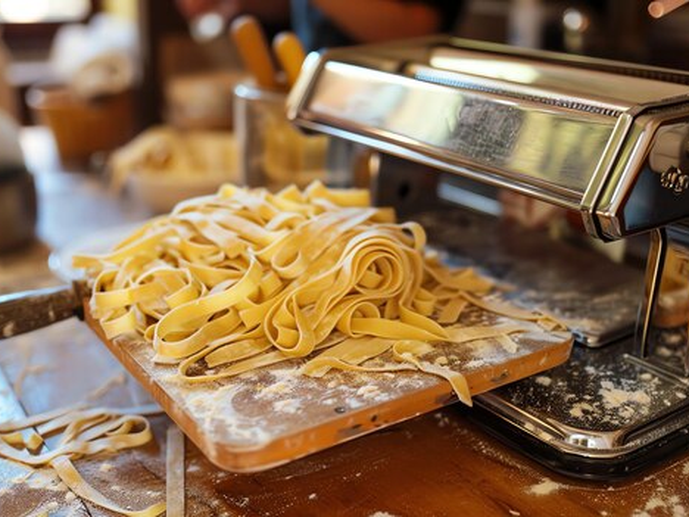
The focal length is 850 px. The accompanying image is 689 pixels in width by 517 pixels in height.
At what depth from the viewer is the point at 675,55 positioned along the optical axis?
2.38 metres

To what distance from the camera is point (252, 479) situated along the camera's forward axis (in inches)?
30.7

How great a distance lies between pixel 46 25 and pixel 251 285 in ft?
7.44

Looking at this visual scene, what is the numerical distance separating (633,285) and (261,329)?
0.48 m

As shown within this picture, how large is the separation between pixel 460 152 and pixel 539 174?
0.36ft

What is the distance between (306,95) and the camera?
3.52 ft

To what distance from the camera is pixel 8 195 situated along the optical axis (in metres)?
1.29

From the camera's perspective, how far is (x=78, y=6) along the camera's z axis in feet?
9.04

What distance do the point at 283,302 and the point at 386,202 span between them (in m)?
0.38

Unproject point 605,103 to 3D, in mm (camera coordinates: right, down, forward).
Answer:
(232, -137, 756)

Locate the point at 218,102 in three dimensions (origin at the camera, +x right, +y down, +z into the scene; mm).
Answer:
(-279, -346, 1888)

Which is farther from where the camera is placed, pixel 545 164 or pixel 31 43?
pixel 31 43

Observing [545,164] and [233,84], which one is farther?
[233,84]

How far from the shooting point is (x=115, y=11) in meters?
2.51

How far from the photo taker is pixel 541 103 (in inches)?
31.6

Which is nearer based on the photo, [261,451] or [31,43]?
[261,451]

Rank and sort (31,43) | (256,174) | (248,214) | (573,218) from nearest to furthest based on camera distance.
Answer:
(248,214)
(573,218)
(256,174)
(31,43)

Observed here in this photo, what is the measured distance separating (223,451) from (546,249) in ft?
2.04

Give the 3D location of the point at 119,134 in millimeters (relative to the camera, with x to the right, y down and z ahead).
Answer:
(-511, -281, 1938)

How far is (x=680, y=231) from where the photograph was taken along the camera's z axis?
0.82m

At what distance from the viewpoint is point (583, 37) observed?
211 centimetres

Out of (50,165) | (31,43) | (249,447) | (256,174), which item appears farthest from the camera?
(31,43)

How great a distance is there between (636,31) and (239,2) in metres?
1.17
